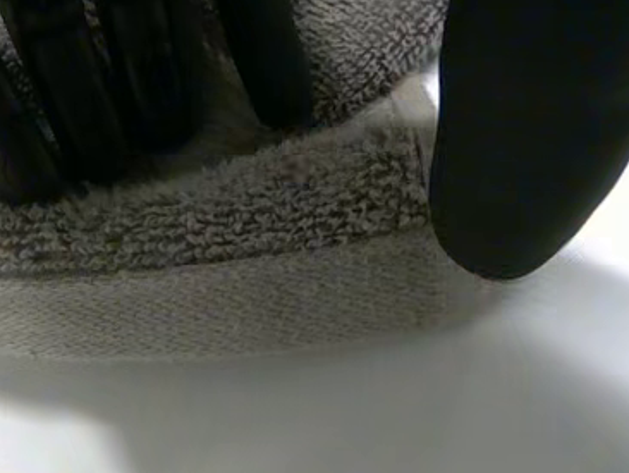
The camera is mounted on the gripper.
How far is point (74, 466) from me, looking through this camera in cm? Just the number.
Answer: 13.8
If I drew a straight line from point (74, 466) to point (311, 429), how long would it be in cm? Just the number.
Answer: 5.2
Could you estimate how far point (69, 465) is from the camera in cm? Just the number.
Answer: 13.8
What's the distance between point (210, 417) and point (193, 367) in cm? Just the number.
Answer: 1.3
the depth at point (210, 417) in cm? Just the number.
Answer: 13.9
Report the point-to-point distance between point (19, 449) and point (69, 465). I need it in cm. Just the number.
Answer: 1.6
